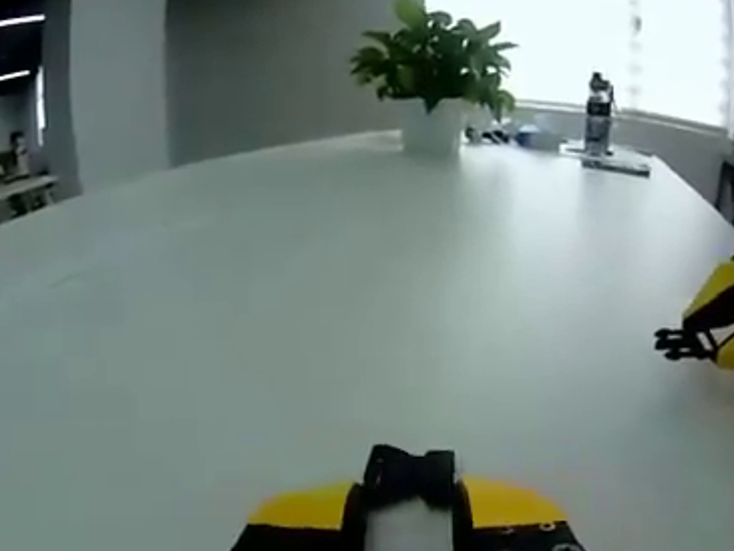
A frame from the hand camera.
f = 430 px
1. Give the 3D distance separating the spot at pixel (95, 93) and the spot at pixel (196, 371).
3.183 m.
2. Does the spot at pixel (181, 53) appear closer to the camera than the spot at pixel (196, 371) in this picture? Reply YES or NO.
NO.
3. Could you estimate how far the spot at pixel (449, 487) is from the camera?
0.111 m.
